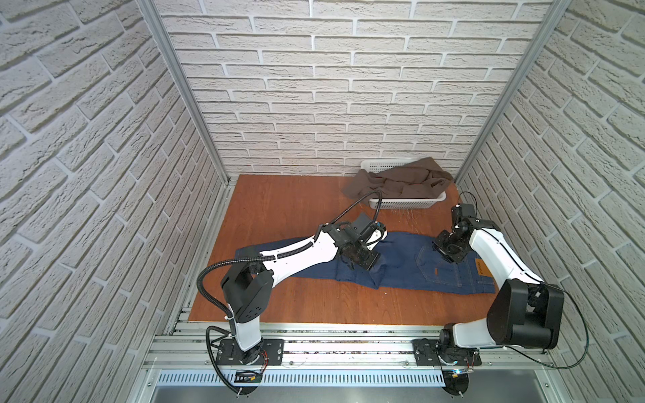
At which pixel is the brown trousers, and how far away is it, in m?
(423, 178), 1.150 m
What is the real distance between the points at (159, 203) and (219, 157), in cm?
44.1
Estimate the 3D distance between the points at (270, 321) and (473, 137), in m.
1.130
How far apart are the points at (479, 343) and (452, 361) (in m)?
0.226
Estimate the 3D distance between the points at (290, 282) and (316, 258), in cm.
39.3
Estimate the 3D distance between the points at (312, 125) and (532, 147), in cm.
81.0
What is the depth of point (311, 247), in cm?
54.2
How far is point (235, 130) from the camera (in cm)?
106.6
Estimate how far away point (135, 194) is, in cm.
68.6
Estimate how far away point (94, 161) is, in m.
0.561
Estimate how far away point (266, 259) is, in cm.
48.1
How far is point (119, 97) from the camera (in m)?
0.624
